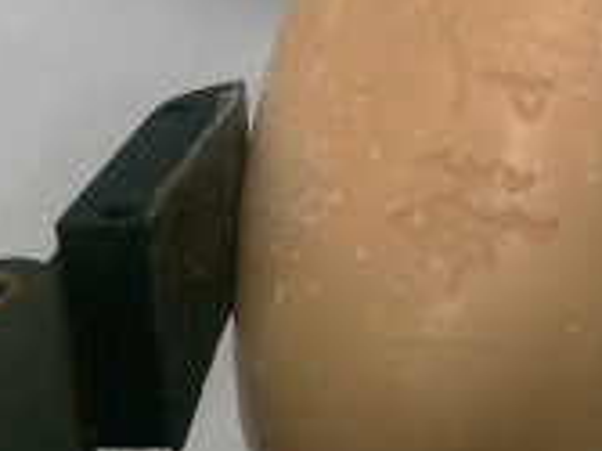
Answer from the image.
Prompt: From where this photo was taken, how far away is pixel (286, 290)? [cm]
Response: 8.7 centimeters.

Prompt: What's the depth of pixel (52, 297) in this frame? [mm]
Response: 77 millimeters.

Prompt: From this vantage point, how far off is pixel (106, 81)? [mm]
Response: 219 millimeters.

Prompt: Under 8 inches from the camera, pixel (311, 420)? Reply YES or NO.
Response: YES.

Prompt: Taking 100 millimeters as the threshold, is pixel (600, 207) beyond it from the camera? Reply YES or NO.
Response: NO.

